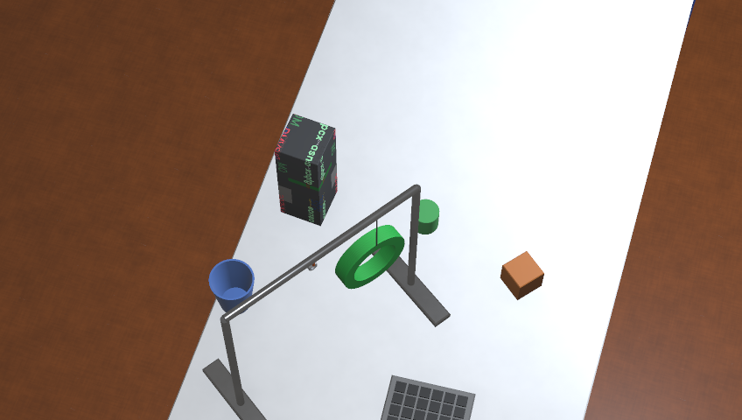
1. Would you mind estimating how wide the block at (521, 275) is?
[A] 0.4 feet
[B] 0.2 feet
[B] 0.2 feet
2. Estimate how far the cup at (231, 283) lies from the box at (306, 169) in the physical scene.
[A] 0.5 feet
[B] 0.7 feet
[B] 0.7 feet
